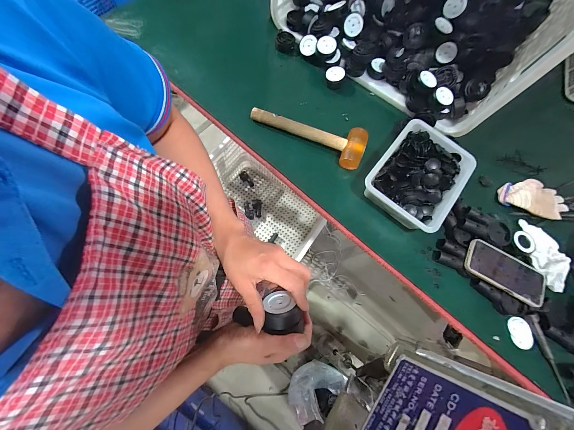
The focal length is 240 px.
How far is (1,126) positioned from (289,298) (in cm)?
30.3

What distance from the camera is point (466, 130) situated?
59.9 centimetres

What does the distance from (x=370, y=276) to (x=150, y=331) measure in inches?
52.90

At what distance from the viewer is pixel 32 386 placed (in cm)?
14.2

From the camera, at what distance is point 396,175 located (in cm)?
57.7

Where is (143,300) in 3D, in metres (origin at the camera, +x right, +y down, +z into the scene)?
(-0.120, 0.072, 0.205)

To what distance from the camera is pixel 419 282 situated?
532 millimetres

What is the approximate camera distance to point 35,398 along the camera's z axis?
0.145 meters

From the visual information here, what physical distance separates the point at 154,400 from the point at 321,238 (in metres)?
1.186

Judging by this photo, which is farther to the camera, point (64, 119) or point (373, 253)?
point (373, 253)

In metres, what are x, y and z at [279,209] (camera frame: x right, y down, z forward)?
(-0.044, -0.035, 1.459)

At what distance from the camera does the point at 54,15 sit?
169 mm

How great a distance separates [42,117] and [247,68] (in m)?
0.642

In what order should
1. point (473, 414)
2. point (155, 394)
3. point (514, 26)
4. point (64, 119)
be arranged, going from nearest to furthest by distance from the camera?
point (473, 414) → point (64, 119) → point (155, 394) → point (514, 26)

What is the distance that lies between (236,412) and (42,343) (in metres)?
1.306

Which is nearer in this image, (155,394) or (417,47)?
(155,394)

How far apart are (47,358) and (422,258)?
0.598 m

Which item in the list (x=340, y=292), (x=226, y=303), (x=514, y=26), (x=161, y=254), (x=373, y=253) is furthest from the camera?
(x=340, y=292)

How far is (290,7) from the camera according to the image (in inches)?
27.01

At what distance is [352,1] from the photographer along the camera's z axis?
0.658m

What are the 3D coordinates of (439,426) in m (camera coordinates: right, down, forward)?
(0.086, 0.119, 0.138)

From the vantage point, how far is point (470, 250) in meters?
0.522

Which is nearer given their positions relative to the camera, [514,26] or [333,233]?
[514,26]
